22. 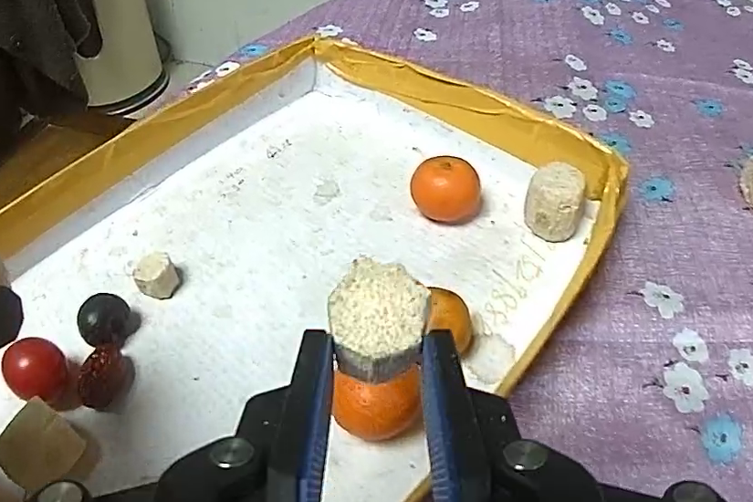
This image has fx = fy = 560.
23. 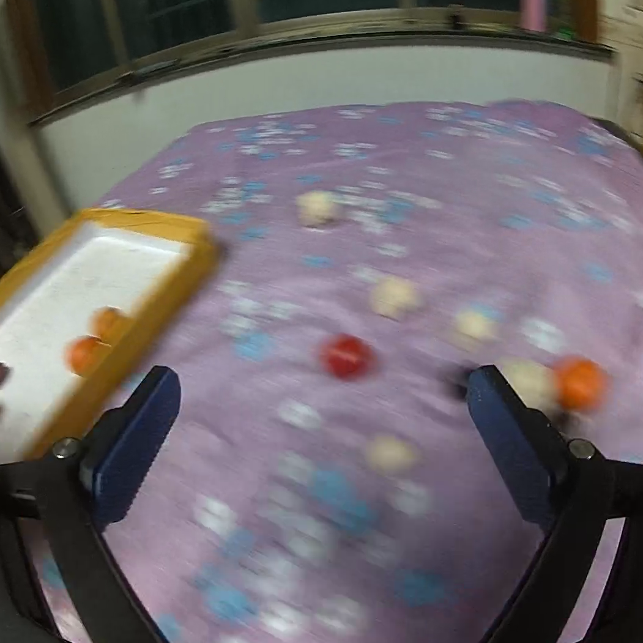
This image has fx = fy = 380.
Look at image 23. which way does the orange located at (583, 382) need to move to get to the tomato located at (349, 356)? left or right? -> left
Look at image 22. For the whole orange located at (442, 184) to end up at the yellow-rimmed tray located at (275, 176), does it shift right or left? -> left
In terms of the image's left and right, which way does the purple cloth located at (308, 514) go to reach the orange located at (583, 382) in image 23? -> right
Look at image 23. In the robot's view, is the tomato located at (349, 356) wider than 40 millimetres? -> no
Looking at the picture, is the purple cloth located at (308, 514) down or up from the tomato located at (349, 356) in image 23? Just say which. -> down
